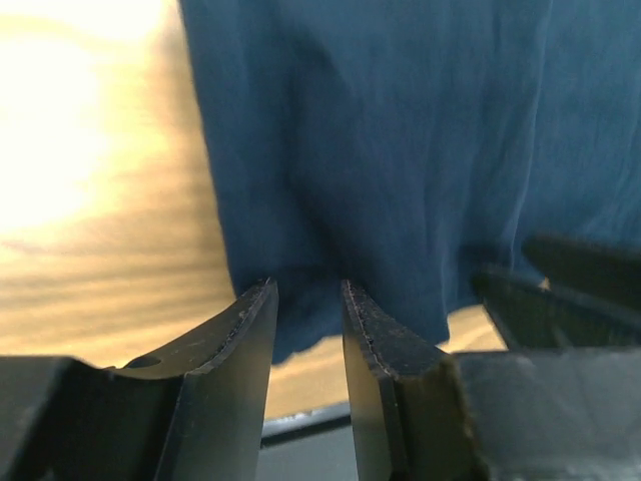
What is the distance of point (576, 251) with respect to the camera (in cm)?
15.4

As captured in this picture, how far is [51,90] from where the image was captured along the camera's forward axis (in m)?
0.115

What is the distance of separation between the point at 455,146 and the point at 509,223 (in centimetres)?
4.9

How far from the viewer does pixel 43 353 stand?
0.483 ft

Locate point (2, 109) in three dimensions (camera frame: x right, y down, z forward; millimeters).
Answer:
(-94, -40, 113)

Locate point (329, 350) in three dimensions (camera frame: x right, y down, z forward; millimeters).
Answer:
(3, 52, 196)

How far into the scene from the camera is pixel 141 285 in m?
0.149

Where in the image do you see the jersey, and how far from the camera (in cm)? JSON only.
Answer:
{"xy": [381, 150], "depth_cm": 15.5}

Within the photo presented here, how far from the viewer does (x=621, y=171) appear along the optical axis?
0.207 metres

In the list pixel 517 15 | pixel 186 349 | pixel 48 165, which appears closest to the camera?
pixel 186 349

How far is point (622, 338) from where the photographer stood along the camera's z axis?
0.356 feet

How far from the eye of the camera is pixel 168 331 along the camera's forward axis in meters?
0.161

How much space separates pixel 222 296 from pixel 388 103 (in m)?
0.102

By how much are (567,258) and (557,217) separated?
5.4 cm

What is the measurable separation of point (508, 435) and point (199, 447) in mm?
66

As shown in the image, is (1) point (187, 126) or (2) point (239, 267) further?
(2) point (239, 267)

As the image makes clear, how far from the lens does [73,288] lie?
0.141m

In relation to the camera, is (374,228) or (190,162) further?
(374,228)
